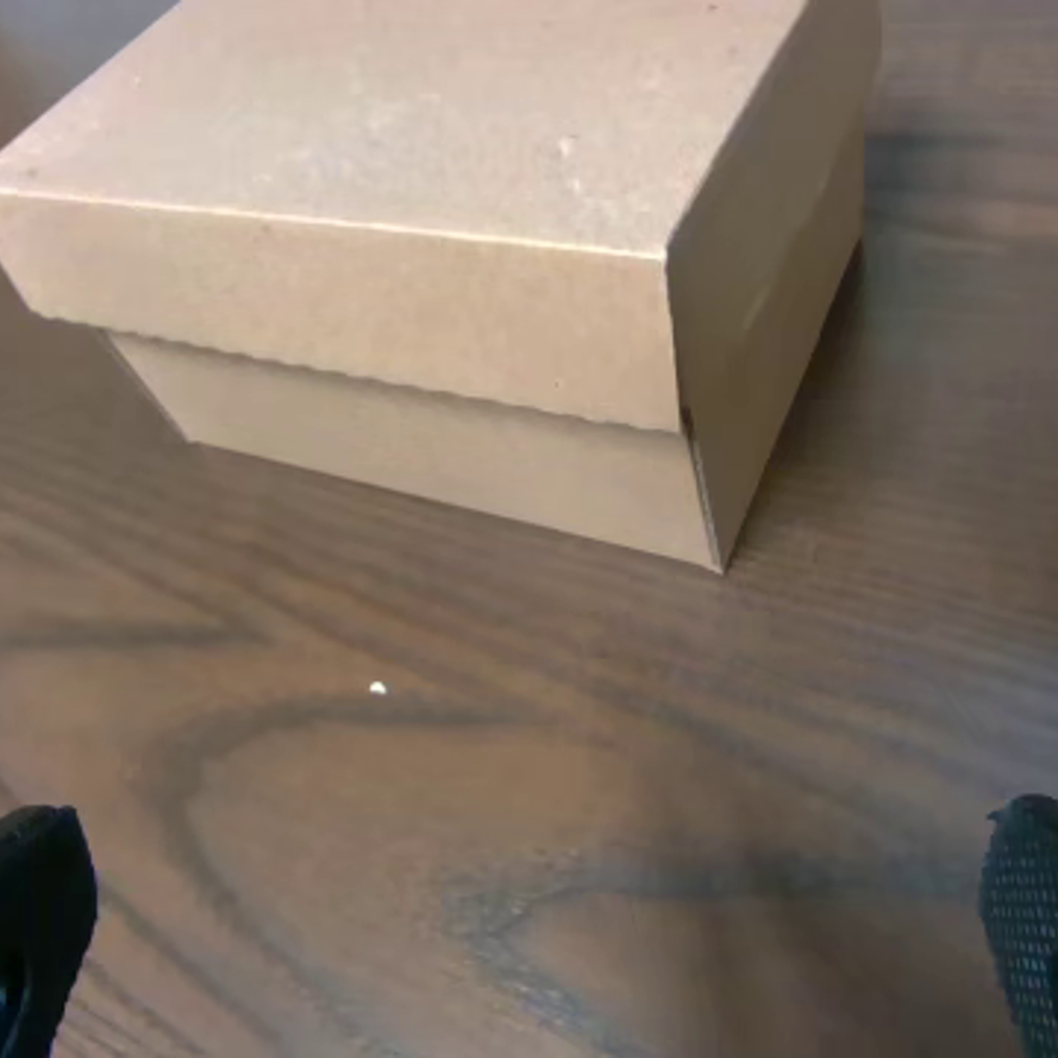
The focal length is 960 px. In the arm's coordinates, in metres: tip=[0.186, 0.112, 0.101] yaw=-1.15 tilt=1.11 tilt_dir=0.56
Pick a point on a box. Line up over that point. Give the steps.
Box: at (448, 233)
Where the gripper would land: below the image
Error right in the image ≈ -0.016 m
Error up in the image ≈ 0.120 m
Image right, in the arm's axes = (cos(yaw), sin(yaw)) = (cos(-1.15), sin(-1.15)) = (0.408, -0.913)
Image up, in the arm's axes = (-sin(yaw), cos(yaw)) = (0.913, 0.408)
Move = error right × image right + error up × image up = -0.016 × (0.408, -0.913) + 0.120 × (0.913, 0.408) = (0.103, 0.064) m
Target = tip + move = (0.186, 0.112) + (0.103, 0.064) = (0.289, 0.176) m
Length of the move = √(0.103² + 0.064²) = 0.121 m
Already lined up (within 0.02 m)? 0.121 ≥ 0.02, so no
